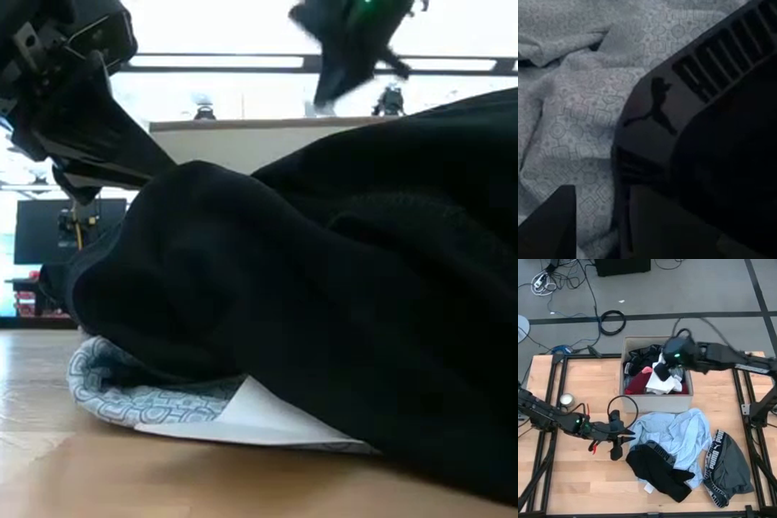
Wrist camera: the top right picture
| the spot at x=618, y=11 distance to camera | 26.5 cm |
| farther item, the spot at x=601, y=11 vs the spot at x=756, y=57 | the spot at x=601, y=11 |
| camera-to-spot at x=630, y=69 distance | 19.7 cm |
| the spot at x=529, y=78 camera depth | 24.8 cm |
| Euclidean the spot at x=588, y=175–the spot at x=601, y=11 | 15.2 cm |
| depth of the spot at x=588, y=175 | 17.1 cm |
| the spot at x=691, y=90 z distance from camera | 18.1 cm |
